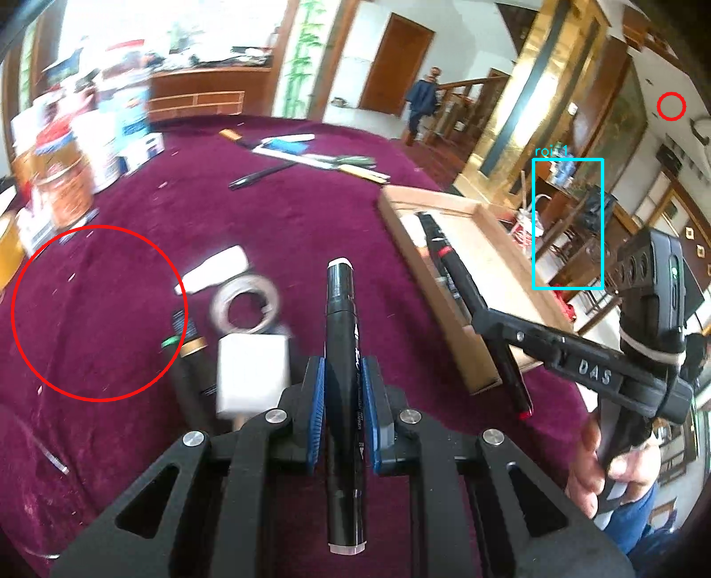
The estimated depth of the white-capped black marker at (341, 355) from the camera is 116 mm.
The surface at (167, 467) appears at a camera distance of 51 mm.
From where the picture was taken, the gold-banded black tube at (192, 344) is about 179 mm away.
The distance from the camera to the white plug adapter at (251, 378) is 170 mm.
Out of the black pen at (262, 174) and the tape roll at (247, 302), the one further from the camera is the black pen.
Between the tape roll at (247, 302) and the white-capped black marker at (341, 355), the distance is 145 mm.
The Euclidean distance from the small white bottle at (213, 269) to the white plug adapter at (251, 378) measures 111 mm.
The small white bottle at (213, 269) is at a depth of 227 mm.
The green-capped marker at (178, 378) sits 163 mm from the camera.
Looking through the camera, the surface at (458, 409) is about 221 mm away.
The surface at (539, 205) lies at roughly 1937 mm from the camera.
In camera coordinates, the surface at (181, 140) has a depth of 407 mm.
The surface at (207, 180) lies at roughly 341 mm from the camera.
